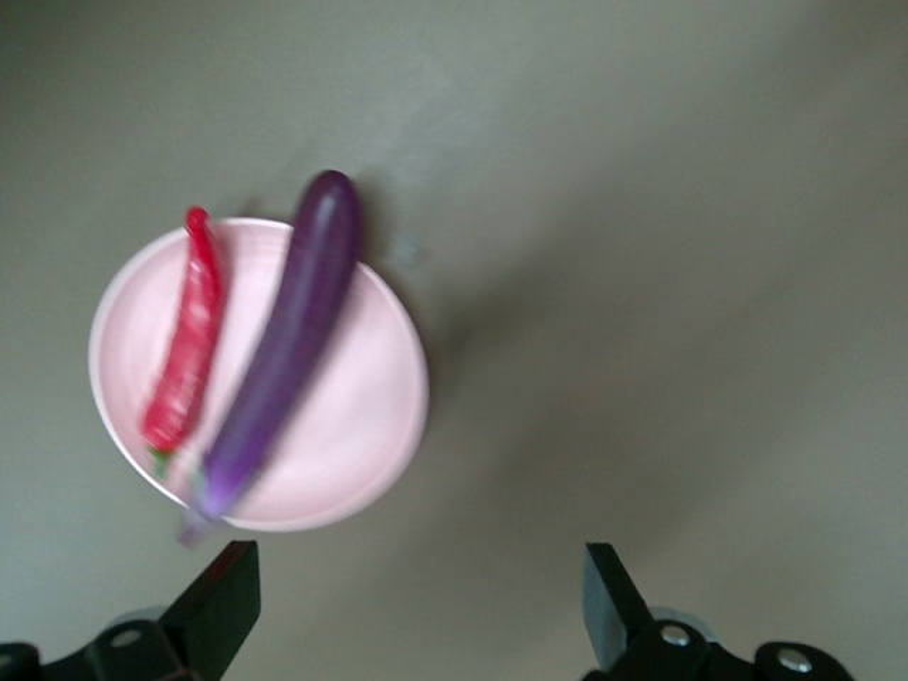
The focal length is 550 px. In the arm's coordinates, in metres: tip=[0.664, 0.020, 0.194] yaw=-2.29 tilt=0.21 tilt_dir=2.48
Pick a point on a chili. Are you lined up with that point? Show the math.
Chili: at (185, 353)
Where the gripper would land: (437, 347)
Gap right in the picture ≈ -0.151 m
Gap up in the picture ≈ 0.010 m
Picture right, in the arm's axes = (cos(yaw), sin(yaw)) = (cos(-2.29), sin(-2.29)) = (-0.659, -0.752)
Picture up, in the arm's axes = (-sin(yaw), cos(yaw)) = (0.752, -0.659)
Move = gap right × picture right + gap up × picture up = -0.151 × (-0.659, -0.752) + 0.010 × (0.752, -0.659) = (0.107, 0.107) m
New position = tip + move = (0.664, 0.020) + (0.107, 0.107) = (0.771, 0.127) m
Length of the move = √(0.107² + 0.107²) = 0.151 m
Lined up (within 0.02 m)? 0.151 ≥ 0.02, so no
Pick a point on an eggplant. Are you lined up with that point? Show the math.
Eggplant: at (284, 353)
Where the gripper would land: (437, 347)
Gap right in the picture ≈ -0.085 m
Gap up in the picture ≈ 0.015 m
Picture right, in the arm's axes = (cos(yaw), sin(yaw)) = (cos(-2.29), sin(-2.29)) = (-0.659, -0.752)
Picture up, in the arm's axes = (-sin(yaw), cos(yaw)) = (0.752, -0.659)
Move = gap right × picture right + gap up × picture up = -0.085 × (-0.659, -0.752) + 0.015 × (0.752, -0.659) = (0.067, 0.054) m
New position = tip + move = (0.664, 0.020) + (0.067, 0.054) = (0.731, 0.074) m
Length of the move = √(0.067² + 0.054²) = 0.086 m
Lined up (within 0.02 m)? 0.086 ≥ 0.02, so no
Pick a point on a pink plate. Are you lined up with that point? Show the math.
Pink plate: at (355, 424)
Where the gripper would land: (437, 347)
Gap right in the picture ≈ -0.056 m
Gap up in the picture ≈ -0.049 m
Picture right, in the arm's axes = (cos(yaw), sin(yaw)) = (cos(-2.29), sin(-2.29)) = (-0.659, -0.752)
Picture up, in the arm's axes = (-sin(yaw), cos(yaw)) = (0.752, -0.659)
Move = gap right × picture right + gap up × picture up = -0.056 × (-0.659, -0.752) + (-0.049) × (0.752, -0.659) = (0.000, 0.074) m
New position = tip + move = (0.664, 0.020) + (0.000, 0.074) = (0.664, 0.094) m
Length of the move = √(0.000² + 0.074²) = 0.074 m
Lined up (within 0.02 m)? 0.074 ≥ 0.02, so no
